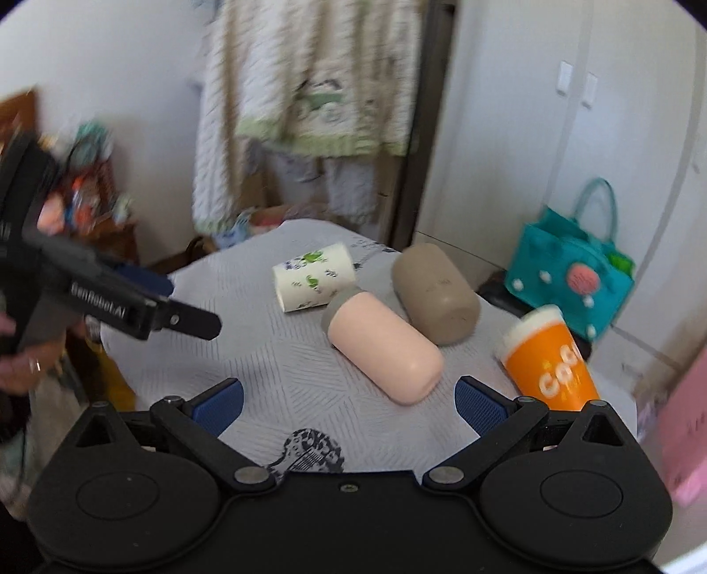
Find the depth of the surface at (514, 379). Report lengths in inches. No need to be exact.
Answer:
~12 in
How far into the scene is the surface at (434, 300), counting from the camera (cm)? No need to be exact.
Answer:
~32 cm
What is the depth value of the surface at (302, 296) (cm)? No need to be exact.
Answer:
~34 cm
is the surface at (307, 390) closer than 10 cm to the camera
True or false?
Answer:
false
